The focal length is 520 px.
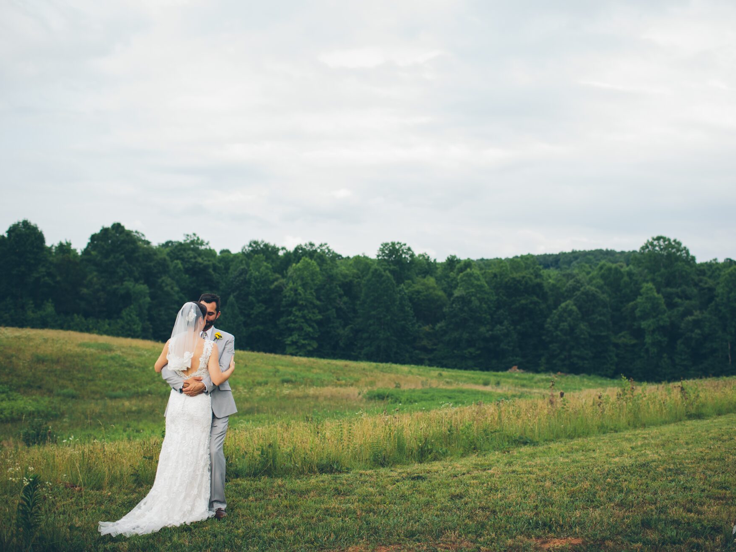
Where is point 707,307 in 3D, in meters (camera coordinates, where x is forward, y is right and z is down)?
(69.74, 46.02, 4.33)

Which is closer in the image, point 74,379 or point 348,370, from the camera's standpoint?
point 74,379

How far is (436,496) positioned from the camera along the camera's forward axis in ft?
22.1

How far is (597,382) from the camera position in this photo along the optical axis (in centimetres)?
4327

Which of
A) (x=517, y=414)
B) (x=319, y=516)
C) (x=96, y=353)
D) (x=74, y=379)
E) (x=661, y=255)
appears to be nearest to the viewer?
(x=319, y=516)

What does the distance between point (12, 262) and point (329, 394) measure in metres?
57.5

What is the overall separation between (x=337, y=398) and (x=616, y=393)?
41.6 ft

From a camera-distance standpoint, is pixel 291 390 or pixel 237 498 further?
pixel 291 390

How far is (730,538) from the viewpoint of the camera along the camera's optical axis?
4.86 meters

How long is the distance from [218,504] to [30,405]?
1775cm

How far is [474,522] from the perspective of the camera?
18.6 ft

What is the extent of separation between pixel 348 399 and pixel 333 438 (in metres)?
14.6

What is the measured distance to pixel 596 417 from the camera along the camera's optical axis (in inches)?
508

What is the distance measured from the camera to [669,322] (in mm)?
67659

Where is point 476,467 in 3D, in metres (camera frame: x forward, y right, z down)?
(8.51, 1.79, 3.16)

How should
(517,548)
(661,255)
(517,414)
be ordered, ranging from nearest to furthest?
(517,548) → (517,414) → (661,255)

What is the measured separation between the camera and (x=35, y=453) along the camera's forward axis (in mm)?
8883

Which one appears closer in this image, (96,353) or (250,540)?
(250,540)

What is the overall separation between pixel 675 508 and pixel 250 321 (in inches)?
2936

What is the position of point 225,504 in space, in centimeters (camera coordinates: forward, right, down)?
(629, -173, 279)

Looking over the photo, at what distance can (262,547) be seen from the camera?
510 centimetres

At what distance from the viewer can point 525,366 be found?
6966 centimetres

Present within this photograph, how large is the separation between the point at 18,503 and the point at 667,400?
1537 centimetres
